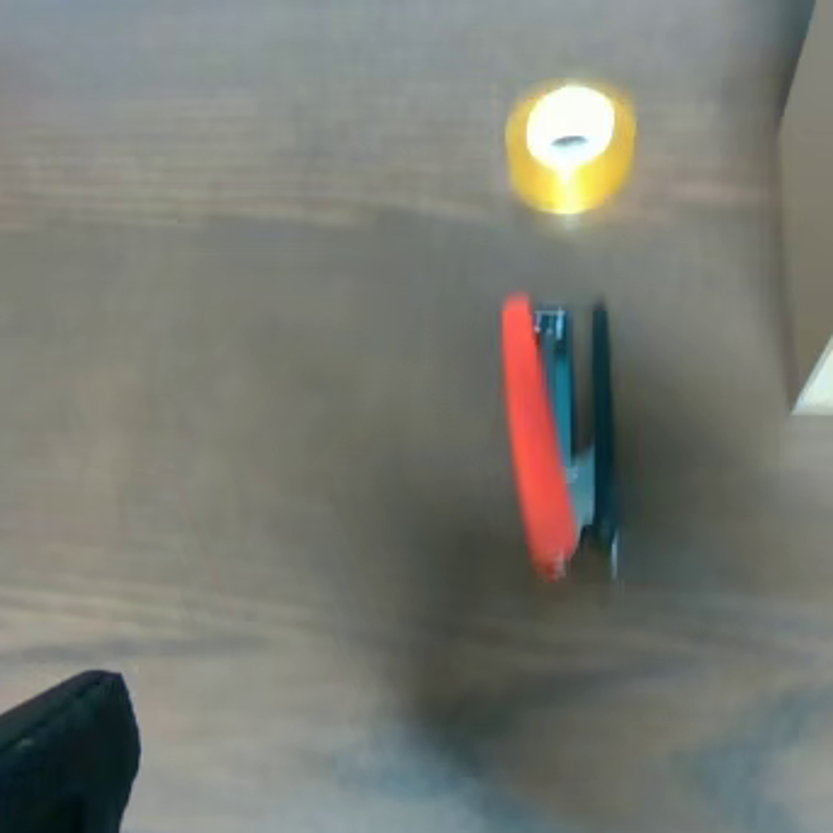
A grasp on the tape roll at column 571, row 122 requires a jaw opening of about 5.2 cm.
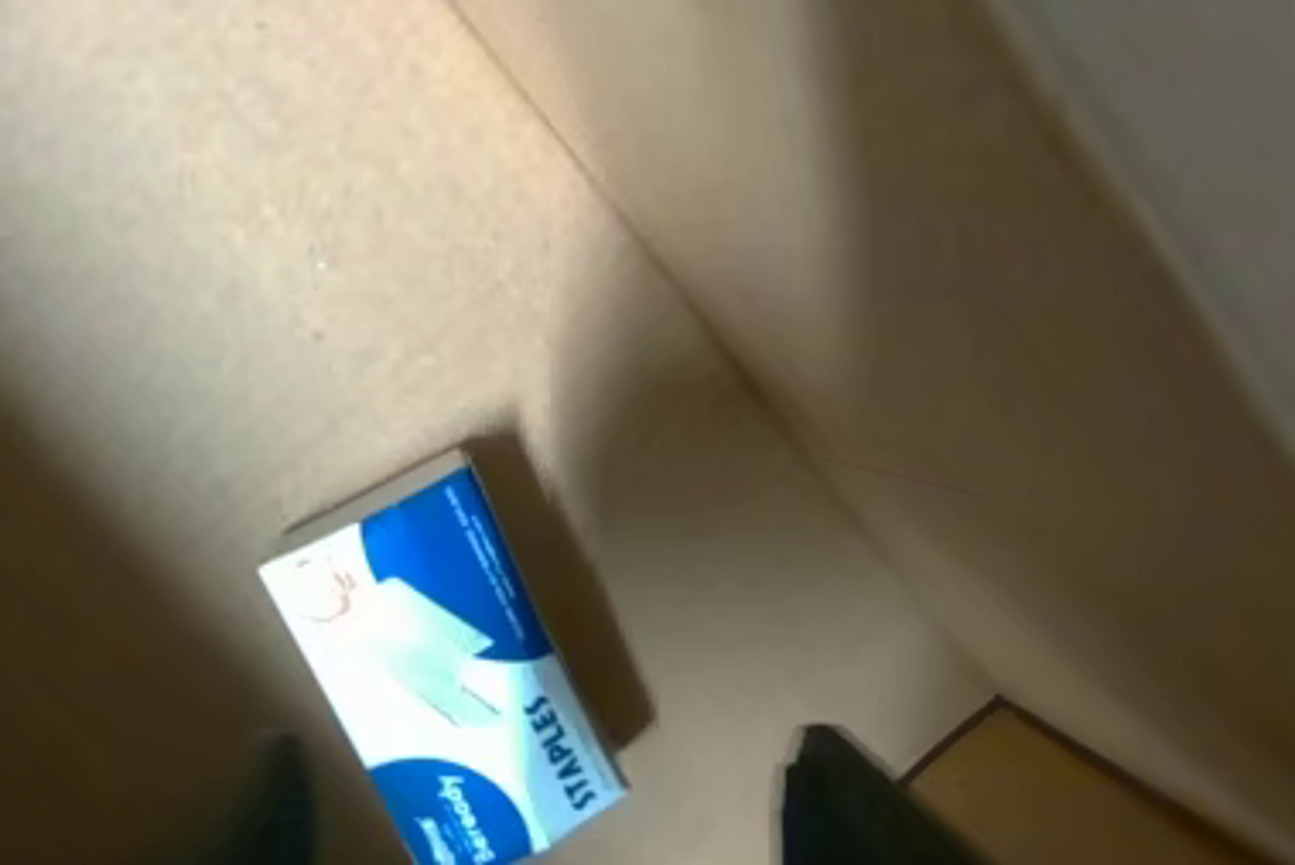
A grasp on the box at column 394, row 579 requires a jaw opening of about 2.8 cm.
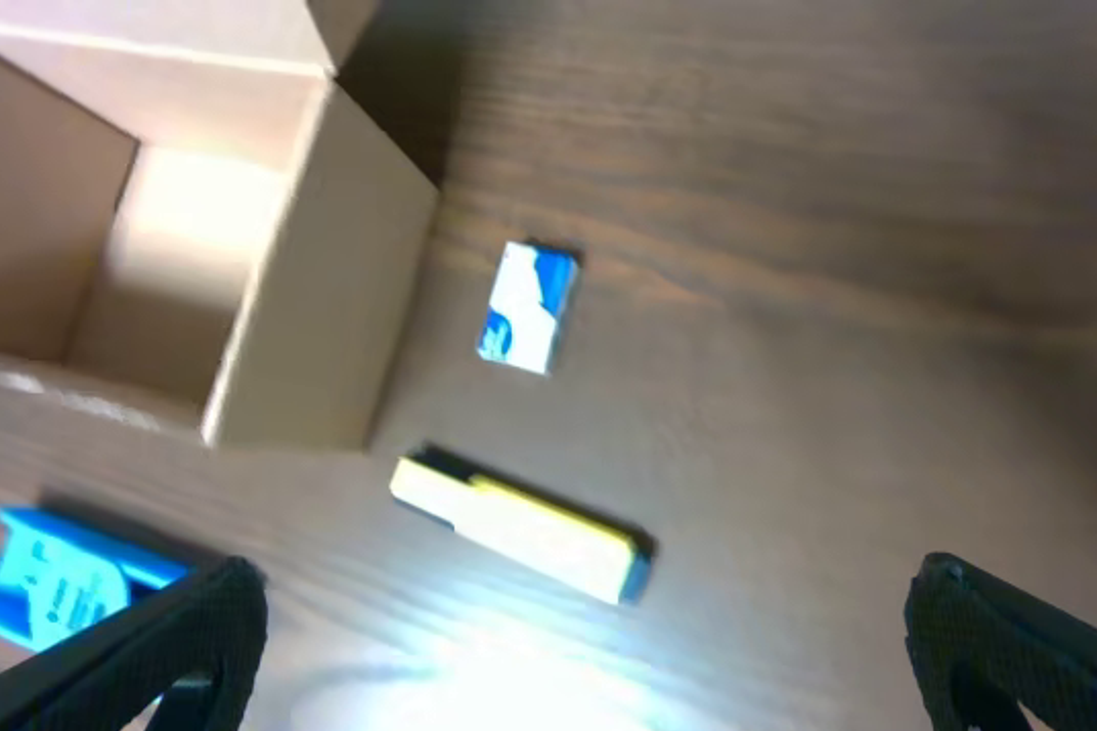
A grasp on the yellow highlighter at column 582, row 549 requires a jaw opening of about 2.7 cm.
